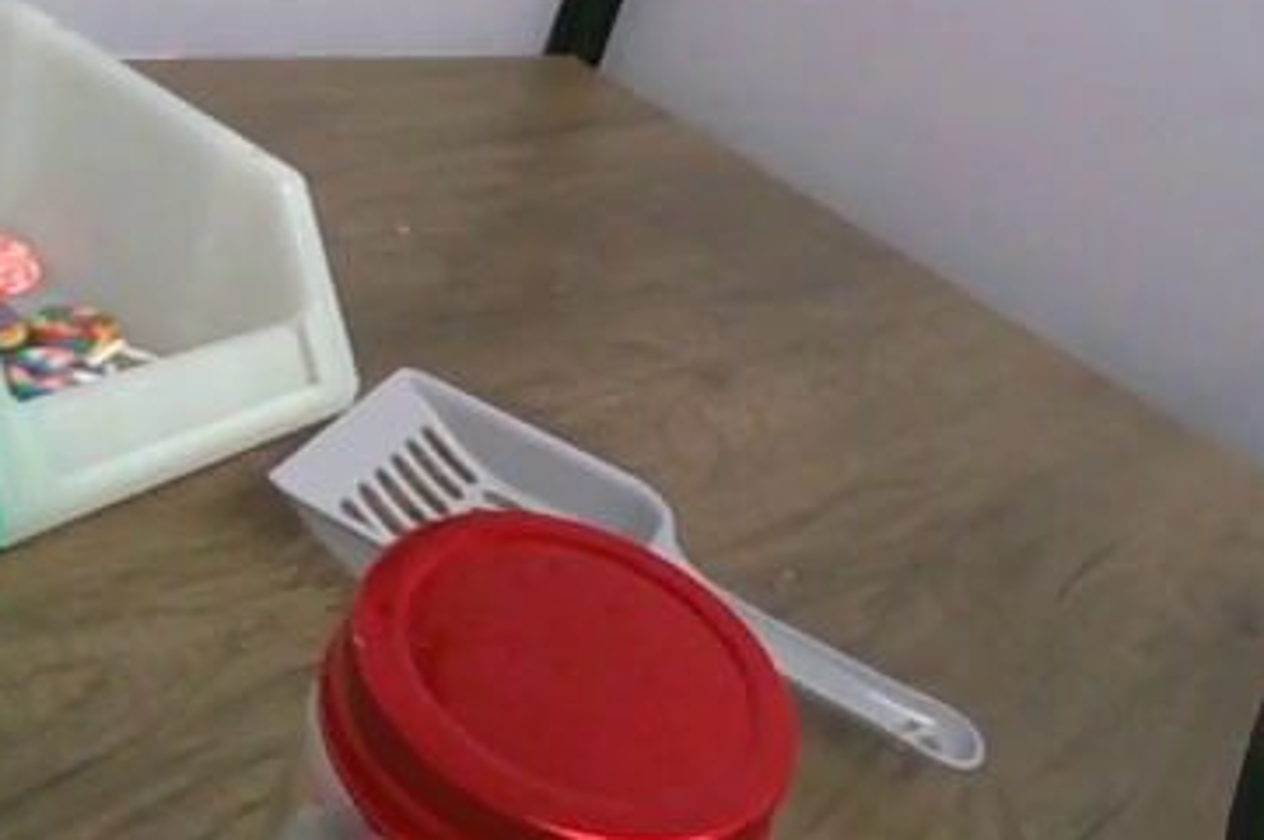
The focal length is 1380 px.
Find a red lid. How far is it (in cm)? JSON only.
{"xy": [558, 722], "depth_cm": 17.1}
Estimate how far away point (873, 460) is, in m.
0.534
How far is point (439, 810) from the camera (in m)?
0.158
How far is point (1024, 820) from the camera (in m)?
0.376
